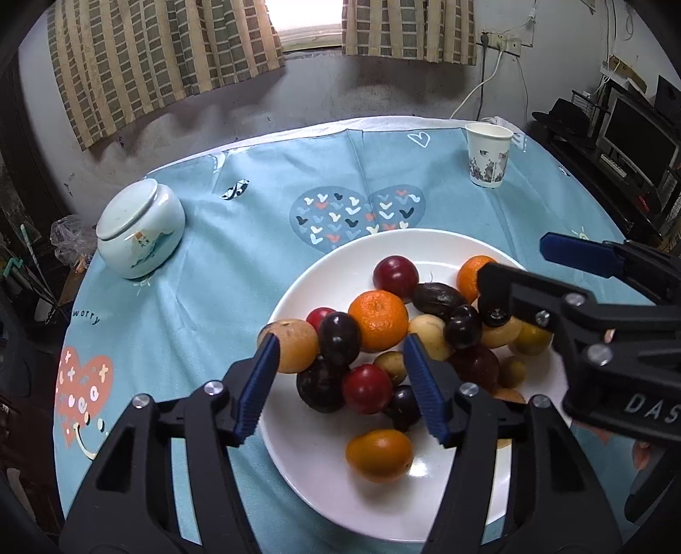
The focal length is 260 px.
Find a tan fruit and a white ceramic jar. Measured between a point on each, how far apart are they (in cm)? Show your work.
Tan fruit: pixel (299, 343), depth ≈ 15.8 cm
White ceramic jar: pixel (140, 227), depth ≈ 23.1 cm
Gap across the image ≈ 22.2 cm
Depth gap = 23.1 - 15.8 = 7.3 cm
Total distance = sqrt(gap across the image^2 + depth gap^2) = sqrt(22.2^2 + 7.3^2) = 23.4 cm
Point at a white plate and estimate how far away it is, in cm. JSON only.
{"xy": [306, 441], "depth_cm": 15.3}
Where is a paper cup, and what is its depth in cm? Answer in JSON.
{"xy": [488, 141], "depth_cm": 26.9}
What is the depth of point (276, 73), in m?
0.680
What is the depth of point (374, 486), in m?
0.133
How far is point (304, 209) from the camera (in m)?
0.314
